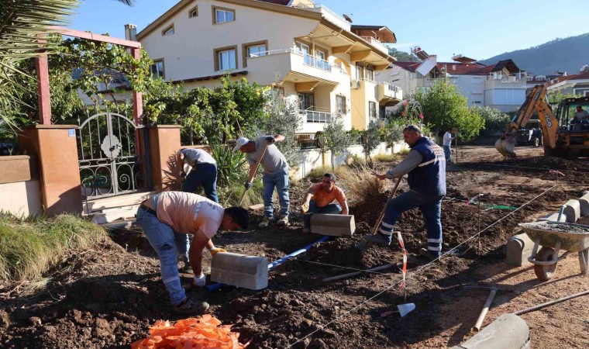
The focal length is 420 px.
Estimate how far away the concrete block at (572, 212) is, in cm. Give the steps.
Endpoints: (572, 199), (572, 222)
Actual span ≈ 37.8 cm
Span in pixels = 222 - 199 = 23 px
Depth = focal length * actual span / span in pixels = 420 * 37.8 / 23 = 690.3 cm
